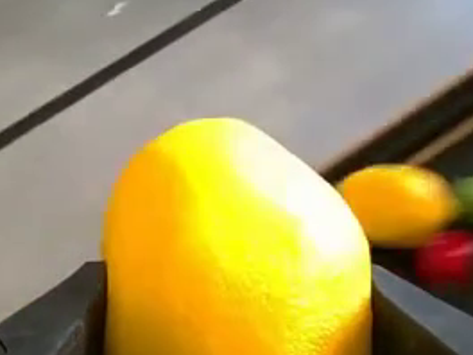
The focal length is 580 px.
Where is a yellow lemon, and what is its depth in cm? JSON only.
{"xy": [235, 298], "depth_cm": 8.4}
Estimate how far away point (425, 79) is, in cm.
154.5
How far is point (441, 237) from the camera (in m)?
0.35
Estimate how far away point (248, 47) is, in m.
1.78
